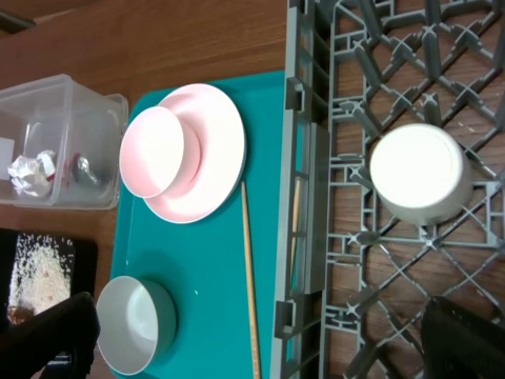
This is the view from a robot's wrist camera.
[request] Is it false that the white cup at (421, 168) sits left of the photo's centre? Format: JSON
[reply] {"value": "yes"}
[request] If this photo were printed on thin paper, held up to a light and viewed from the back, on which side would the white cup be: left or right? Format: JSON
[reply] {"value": "left"}
